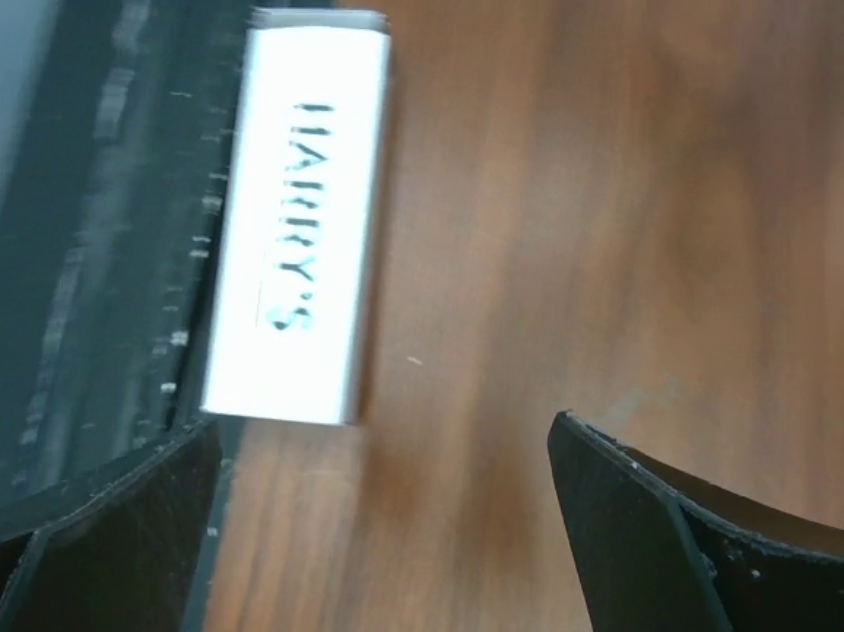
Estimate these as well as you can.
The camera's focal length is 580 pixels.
**Teleop check — nudging the hand 13 cm forward, would it still be short of the white box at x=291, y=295?
(1) Yes
(2) No**
2

**gripper to the white box: go left or go right?
(1) right
(2) left**
2

